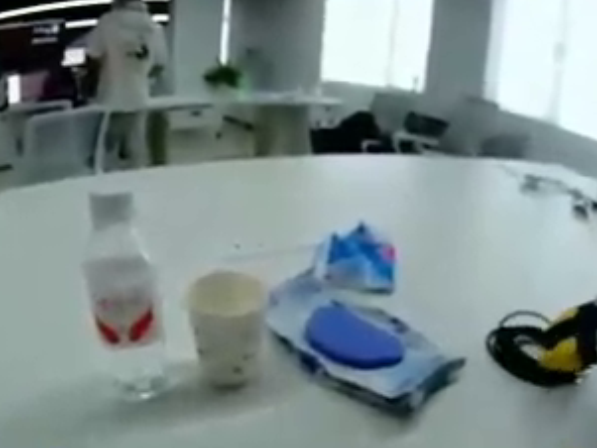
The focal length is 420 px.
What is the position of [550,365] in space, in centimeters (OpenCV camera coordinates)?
(25.1, 13.2, 34.6)

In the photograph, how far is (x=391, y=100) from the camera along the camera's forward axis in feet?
10.191

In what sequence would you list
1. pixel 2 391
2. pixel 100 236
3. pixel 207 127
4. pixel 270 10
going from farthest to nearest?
pixel 270 10
pixel 207 127
pixel 2 391
pixel 100 236

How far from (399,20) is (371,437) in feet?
12.521

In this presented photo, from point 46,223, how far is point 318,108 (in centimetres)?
296.2

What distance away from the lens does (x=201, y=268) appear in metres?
0.547

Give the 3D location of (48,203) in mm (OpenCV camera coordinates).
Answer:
(-534, -61, 792)

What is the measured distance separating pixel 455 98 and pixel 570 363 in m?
3.031

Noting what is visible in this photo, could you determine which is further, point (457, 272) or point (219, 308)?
point (457, 272)

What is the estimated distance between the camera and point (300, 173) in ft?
3.487

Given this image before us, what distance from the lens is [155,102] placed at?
9.405ft

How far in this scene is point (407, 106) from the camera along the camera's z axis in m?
3.012

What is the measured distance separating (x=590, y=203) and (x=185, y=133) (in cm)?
272.9

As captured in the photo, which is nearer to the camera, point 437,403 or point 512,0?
point 437,403

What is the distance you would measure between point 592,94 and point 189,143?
9.202 ft

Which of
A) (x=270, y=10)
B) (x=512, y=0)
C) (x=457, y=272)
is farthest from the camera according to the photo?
(x=270, y=10)

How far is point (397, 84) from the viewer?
11.810 feet

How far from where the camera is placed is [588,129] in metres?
2.050

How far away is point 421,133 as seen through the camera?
108.49 inches

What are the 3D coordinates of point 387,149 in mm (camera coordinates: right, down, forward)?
(585, -499, 2715)

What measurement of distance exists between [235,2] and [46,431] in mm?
7018

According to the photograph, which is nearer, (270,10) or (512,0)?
(512,0)

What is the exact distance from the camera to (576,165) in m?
2.148
